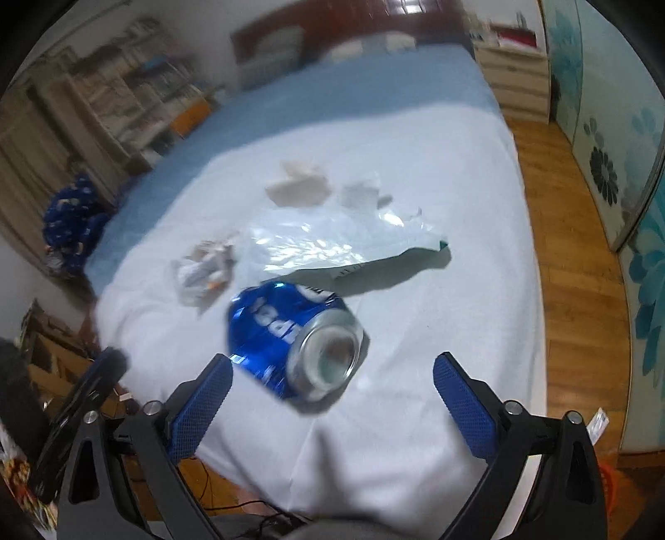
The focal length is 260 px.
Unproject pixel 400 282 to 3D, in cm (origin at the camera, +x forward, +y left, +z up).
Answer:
(22.2, -6.1, 0.2)

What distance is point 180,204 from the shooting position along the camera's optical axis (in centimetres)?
60.8

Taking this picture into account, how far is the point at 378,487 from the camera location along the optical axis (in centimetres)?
13.7

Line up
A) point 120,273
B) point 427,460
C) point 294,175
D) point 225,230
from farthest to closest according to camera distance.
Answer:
1. point 120,273
2. point 225,230
3. point 294,175
4. point 427,460

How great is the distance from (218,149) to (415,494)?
3.375ft

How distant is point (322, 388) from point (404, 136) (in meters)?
0.418

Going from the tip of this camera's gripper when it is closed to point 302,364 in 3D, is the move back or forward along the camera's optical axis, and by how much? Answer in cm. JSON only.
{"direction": "forward", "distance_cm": 2.7}

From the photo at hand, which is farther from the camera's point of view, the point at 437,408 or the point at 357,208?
the point at 357,208

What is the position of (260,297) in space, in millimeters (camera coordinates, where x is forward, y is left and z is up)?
(204, 59, -11)

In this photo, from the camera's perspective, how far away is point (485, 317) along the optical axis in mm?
186

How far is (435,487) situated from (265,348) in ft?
0.550

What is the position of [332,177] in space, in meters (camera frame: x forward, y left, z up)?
(0.370, -0.001, 0.166)

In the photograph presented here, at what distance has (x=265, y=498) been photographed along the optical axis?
0.162 m

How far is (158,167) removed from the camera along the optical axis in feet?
4.027

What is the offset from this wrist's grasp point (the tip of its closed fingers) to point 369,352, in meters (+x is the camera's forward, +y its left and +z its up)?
(0.067, -0.029, -0.018)

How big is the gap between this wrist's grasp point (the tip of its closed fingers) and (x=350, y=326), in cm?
4.8

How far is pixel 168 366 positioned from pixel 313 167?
32.1cm

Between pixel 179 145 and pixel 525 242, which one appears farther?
pixel 179 145

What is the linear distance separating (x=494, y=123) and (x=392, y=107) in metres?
0.243

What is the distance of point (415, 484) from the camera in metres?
0.131

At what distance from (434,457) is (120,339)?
1.797 feet

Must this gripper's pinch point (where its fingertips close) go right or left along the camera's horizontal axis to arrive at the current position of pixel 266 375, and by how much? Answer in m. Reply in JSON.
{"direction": "left", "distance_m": 0.049}

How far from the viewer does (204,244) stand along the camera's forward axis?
339 millimetres

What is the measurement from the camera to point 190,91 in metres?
1.794

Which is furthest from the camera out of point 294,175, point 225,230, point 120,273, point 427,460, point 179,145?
point 179,145

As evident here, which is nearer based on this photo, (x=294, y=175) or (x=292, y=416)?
(x=292, y=416)

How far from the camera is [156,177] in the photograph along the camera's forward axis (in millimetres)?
1083
